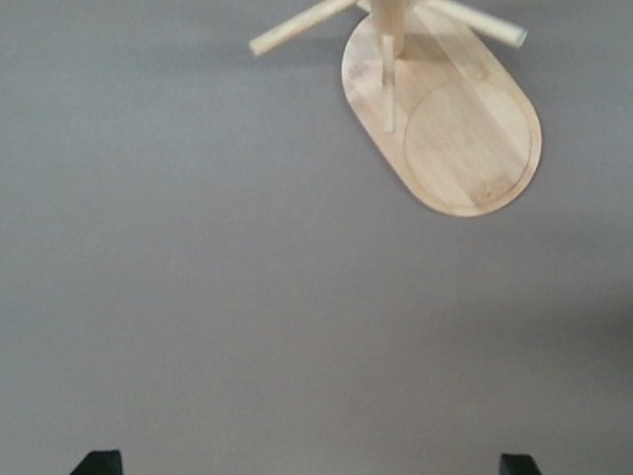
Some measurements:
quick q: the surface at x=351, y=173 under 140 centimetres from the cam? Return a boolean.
True
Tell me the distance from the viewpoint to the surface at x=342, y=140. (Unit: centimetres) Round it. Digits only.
62
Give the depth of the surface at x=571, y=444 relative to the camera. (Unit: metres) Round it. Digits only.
0.63
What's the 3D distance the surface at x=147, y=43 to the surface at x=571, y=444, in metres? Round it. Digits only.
0.58
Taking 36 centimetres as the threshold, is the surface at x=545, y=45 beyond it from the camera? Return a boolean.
True
